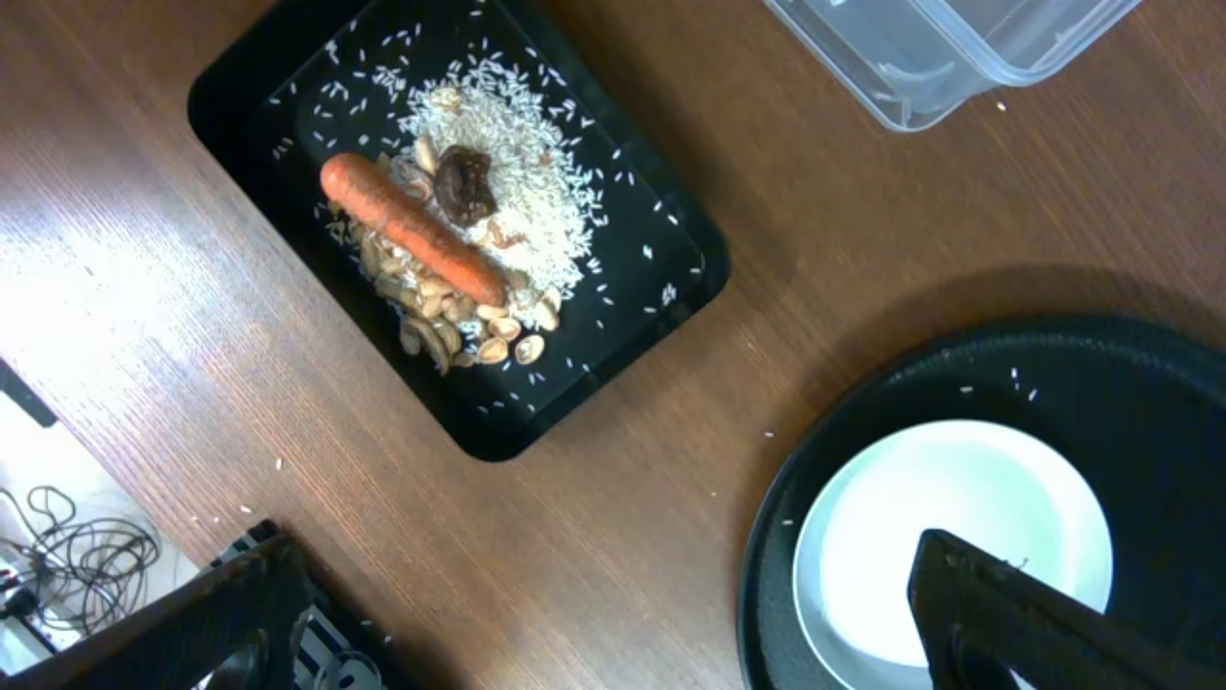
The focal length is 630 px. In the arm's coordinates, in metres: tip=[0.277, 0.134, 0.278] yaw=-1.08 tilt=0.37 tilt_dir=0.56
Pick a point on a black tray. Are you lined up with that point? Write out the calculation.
Black tray: pixel (257, 94)
Going straight down, the gripper lands at: (626, 366)
Error right in the image ~ -0.219 m
Error up in the image ~ 0.158 m
Image right, in the arm's axes = (cos(yaw), sin(yaw)) = (cos(-1.08), sin(-1.08)) = (0.471, -0.882)
Image up, in the arm's axes = (-sin(yaw), cos(yaw)) = (0.882, 0.471)
Move = error right * image right + error up * image up = -0.219 * (0.471, -0.882) + 0.158 * (0.882, 0.471) = (0.036, 0.268) m
Goal = tip + move = (0.277, 0.134) + (0.036, 0.268) = (0.313, 0.402) m
Distance to move = sqrt(0.036**2 + 0.268**2) = 0.270 m
Lined up (within 0.02 m)? 0.270 >= 0.02, so no
